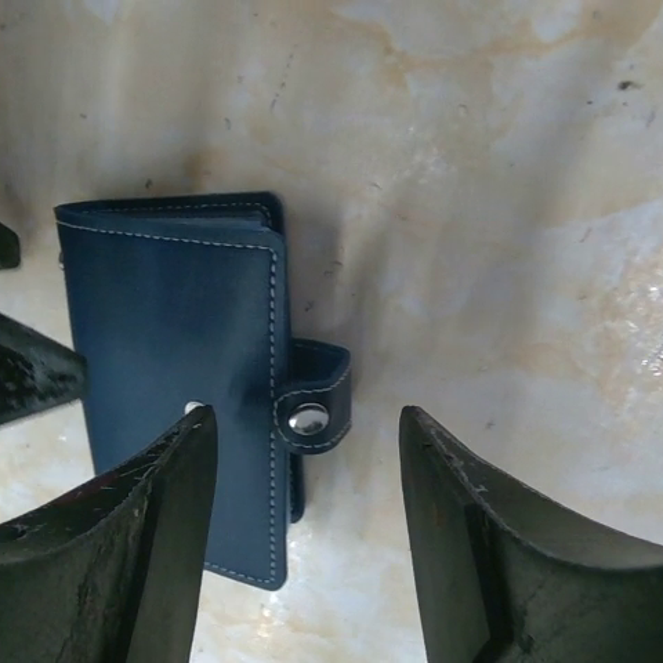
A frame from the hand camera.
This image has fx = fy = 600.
The card holder located at 171,261 — depth? Measure in centimeters. Return JSON.
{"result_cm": 15.2}
need to line the fingers up with the card holder located at 171,261, which way, left or right? Return JSON.
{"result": "left"}
